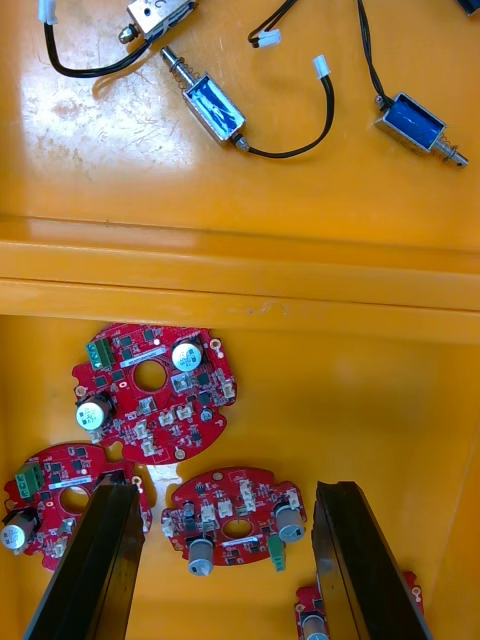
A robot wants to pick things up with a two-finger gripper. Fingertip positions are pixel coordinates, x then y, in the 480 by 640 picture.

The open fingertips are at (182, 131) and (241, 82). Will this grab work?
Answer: Yes

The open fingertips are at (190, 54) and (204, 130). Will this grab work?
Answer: No

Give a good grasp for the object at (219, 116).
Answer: [[174, 121], [229, 67]]

